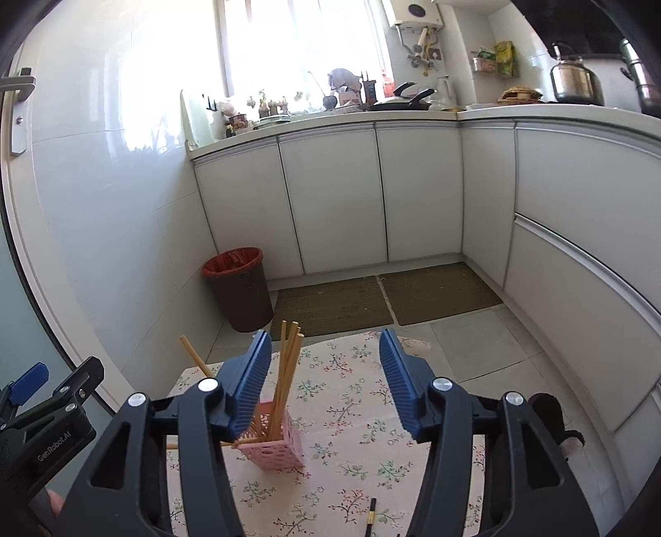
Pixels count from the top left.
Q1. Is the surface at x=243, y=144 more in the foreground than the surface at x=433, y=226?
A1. Yes

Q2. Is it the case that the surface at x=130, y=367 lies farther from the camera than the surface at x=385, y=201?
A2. No

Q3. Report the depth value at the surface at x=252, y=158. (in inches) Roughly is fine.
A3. 37 inches

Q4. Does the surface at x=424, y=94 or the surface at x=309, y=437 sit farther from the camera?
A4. The surface at x=424, y=94

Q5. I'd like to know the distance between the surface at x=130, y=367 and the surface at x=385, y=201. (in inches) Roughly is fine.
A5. 43 inches

